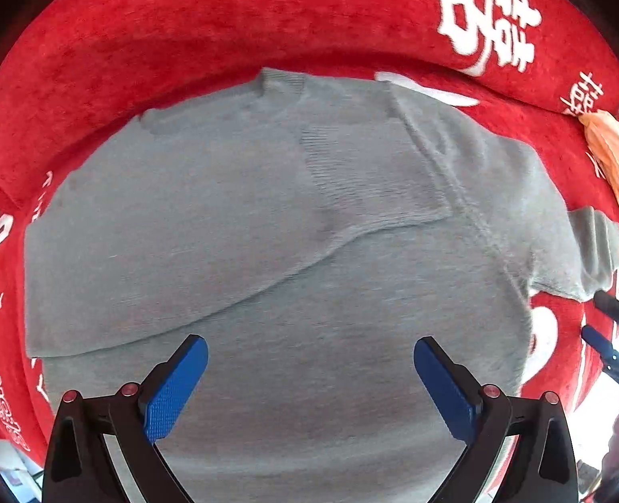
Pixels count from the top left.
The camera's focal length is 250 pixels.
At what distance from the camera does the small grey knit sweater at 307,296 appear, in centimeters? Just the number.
13.9
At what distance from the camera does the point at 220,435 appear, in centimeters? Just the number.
11.1
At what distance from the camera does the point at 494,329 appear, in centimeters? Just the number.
12.8
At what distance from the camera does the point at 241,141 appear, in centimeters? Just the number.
16.4
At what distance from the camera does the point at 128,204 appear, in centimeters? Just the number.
15.2
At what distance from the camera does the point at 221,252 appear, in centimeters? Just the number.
14.2
